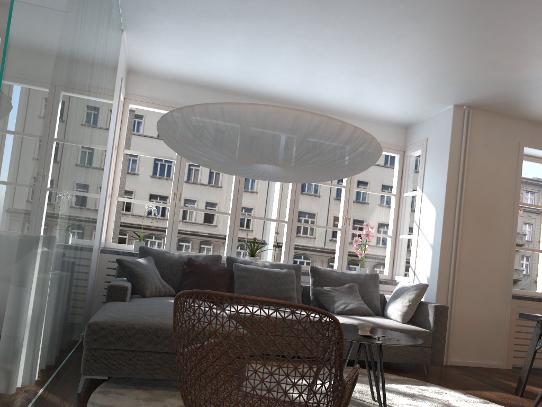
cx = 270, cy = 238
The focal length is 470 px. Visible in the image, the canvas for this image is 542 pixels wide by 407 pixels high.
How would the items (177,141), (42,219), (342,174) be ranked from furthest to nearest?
(342,174) → (177,141) → (42,219)

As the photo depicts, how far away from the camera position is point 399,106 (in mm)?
5305

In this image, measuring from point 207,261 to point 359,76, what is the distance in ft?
7.80

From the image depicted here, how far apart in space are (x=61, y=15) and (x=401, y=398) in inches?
119

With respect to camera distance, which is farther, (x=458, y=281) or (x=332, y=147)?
(x=458, y=281)

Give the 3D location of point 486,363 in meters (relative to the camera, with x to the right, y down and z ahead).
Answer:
(2.35, 1.36, 5.09)

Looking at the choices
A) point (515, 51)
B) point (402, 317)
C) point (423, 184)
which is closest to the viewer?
point (515, 51)

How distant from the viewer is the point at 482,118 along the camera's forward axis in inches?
204

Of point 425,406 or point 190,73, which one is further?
point 190,73

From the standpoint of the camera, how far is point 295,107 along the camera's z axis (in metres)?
5.64

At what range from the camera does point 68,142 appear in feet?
8.01

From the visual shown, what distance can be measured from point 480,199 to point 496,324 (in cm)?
139

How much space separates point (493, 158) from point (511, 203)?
54cm

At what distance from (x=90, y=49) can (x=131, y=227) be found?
60.1m

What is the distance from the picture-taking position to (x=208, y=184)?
198 feet

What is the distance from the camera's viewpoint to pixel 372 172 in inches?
2163

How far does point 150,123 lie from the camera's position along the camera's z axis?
61.0 m

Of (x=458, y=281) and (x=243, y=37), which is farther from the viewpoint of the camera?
(x=458, y=281)

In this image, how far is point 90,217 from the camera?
3693mm

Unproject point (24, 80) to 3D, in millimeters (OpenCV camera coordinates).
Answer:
(-835, -535, 1582)

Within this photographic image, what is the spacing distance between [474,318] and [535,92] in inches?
93.5

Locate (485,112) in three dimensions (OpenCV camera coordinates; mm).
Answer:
(2369, -1394, 5179)

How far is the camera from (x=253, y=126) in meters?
2.45
